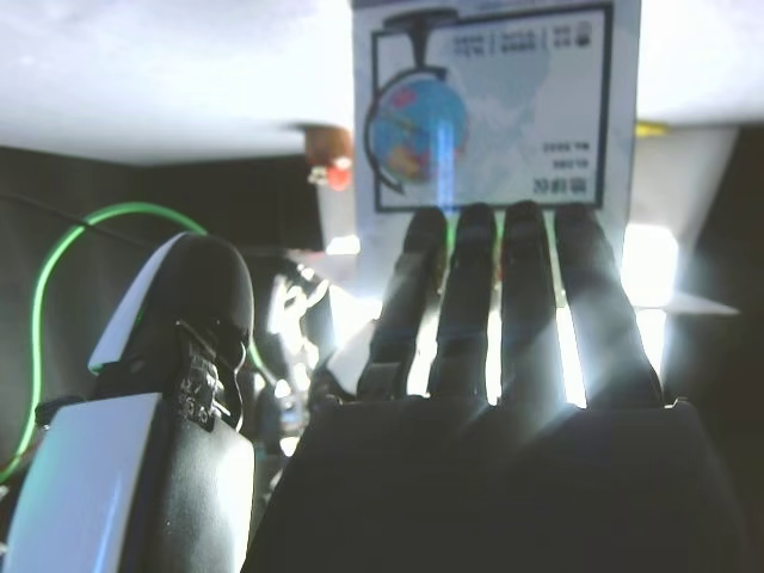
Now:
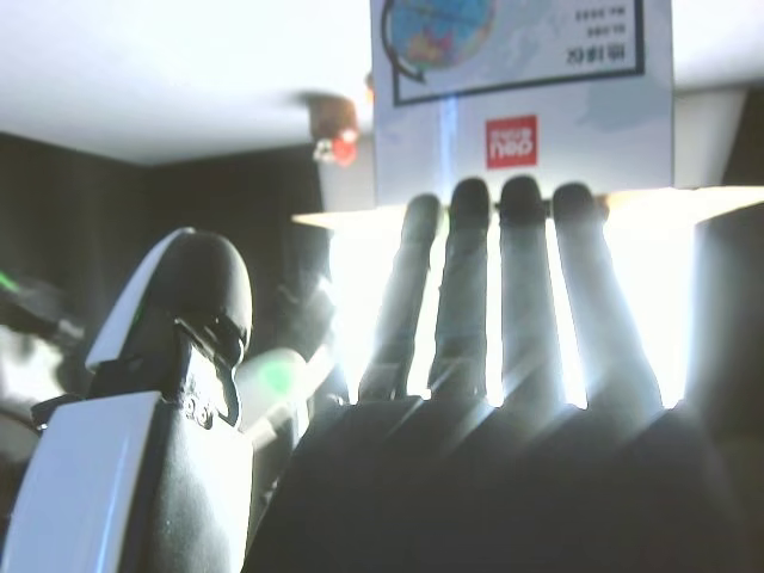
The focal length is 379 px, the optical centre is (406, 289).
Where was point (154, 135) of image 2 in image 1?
[153, 147]
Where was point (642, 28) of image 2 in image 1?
[604, 165]
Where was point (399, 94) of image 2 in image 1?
[380, 201]
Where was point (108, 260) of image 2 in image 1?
[109, 263]
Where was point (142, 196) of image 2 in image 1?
[142, 196]
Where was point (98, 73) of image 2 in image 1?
[97, 109]
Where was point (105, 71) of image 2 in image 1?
[104, 107]
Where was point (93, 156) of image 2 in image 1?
[93, 160]
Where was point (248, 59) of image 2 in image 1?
[244, 101]
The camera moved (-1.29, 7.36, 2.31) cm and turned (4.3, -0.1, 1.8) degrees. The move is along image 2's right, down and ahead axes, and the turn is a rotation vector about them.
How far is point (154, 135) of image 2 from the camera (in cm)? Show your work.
In image 1: (153, 147)
Lens distortion: too large to triangulate
Estimated depth ≈ 57.8 cm
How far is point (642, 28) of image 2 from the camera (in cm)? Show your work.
In image 1: (604, 165)
Lens distortion: too large to triangulate
Estimated depth ≈ 17.6 cm
